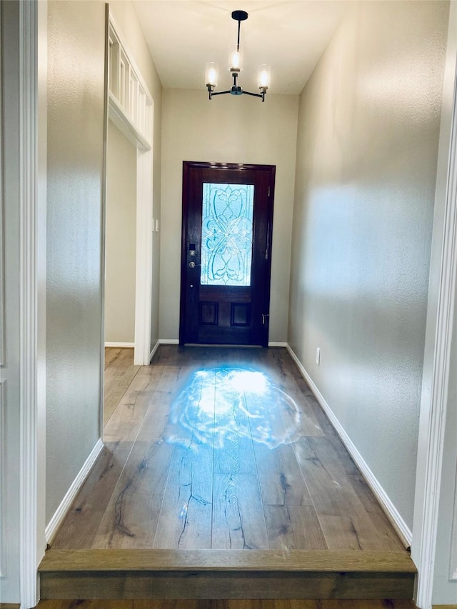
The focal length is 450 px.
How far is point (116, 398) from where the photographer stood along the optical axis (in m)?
3.32

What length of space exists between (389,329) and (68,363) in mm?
1444

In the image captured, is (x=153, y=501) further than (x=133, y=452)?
No

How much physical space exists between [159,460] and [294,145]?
3809 mm

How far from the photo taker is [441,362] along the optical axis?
155cm

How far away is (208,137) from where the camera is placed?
16.0ft

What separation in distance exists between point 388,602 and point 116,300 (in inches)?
156

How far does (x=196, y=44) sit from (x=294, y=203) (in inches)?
74.6

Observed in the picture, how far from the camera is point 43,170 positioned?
4.99 ft

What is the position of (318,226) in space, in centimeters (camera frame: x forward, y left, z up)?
(369, -74, 64)

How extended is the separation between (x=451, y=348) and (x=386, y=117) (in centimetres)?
125

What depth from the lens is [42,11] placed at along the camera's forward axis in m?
1.46

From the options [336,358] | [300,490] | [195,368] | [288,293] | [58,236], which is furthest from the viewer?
[288,293]

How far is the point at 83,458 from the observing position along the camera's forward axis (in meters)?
2.19

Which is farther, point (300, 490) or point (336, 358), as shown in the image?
point (336, 358)

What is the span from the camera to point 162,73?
4.43 meters

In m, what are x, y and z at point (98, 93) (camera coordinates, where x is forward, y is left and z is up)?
(2.30, 0.67, 1.09)

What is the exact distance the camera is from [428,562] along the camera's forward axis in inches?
63.2

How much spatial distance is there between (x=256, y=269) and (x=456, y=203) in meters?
3.59

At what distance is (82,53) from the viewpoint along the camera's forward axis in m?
2.00

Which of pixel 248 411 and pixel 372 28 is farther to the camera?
pixel 248 411

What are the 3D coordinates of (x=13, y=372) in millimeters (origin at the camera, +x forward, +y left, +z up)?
(1512, 731, -230)

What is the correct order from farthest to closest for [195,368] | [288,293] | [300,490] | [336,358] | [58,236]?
[288,293], [195,368], [336,358], [300,490], [58,236]
